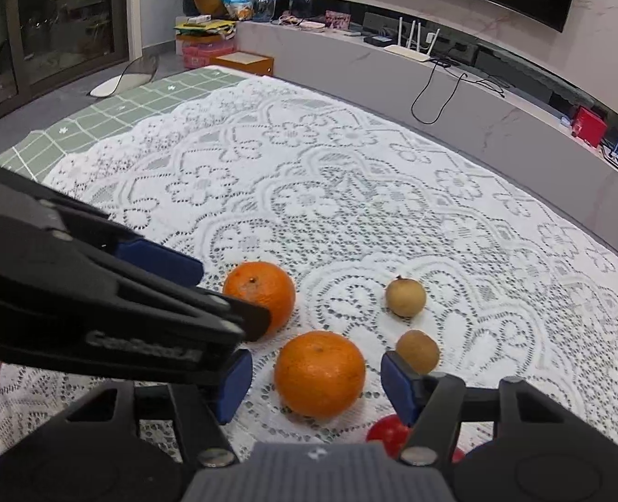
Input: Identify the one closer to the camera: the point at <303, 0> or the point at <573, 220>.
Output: The point at <573, 220>
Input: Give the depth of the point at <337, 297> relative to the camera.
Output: 23.4 cm
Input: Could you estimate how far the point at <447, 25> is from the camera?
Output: 126.4 cm
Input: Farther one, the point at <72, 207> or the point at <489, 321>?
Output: The point at <489, 321>
